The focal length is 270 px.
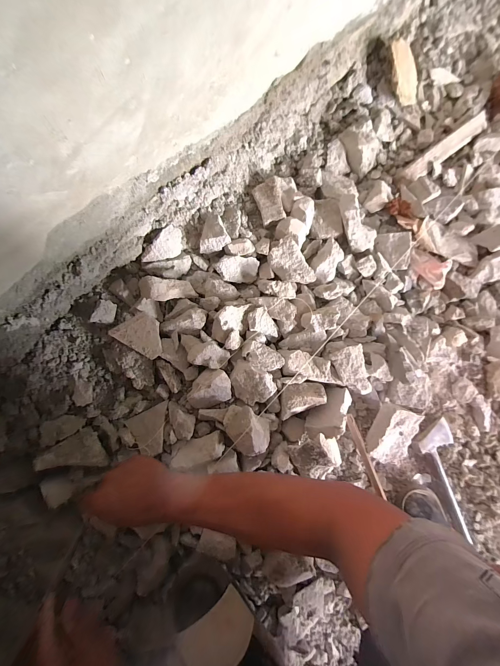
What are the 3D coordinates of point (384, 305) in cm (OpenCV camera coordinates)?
(27.0, -5.5, 53.8)

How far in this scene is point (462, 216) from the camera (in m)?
0.606

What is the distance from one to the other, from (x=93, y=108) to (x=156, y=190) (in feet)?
0.596

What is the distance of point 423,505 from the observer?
1.664 ft

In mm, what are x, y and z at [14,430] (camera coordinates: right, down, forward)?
(-386, 160, 441)

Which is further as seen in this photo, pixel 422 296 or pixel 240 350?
pixel 422 296

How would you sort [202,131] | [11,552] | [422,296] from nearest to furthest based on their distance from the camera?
[202,131], [11,552], [422,296]

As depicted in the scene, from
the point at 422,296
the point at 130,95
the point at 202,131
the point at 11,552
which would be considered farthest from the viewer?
the point at 422,296

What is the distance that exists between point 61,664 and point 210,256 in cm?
56.4

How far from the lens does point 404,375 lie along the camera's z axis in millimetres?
488

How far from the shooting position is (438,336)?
1.826 feet

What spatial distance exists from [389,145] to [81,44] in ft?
2.121

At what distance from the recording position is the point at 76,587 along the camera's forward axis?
17.89 inches

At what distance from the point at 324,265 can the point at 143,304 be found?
337 millimetres

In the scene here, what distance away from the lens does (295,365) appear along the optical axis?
470 mm

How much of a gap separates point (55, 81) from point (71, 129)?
0.035 m

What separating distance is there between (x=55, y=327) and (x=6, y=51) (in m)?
0.365

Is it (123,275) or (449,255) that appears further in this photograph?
(449,255)

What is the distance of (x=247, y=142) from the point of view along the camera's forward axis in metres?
0.480

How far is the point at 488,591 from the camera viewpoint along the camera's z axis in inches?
6.49

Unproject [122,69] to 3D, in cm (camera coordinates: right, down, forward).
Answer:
(-10.2, -21.2, 21.6)

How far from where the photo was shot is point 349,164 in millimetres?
572
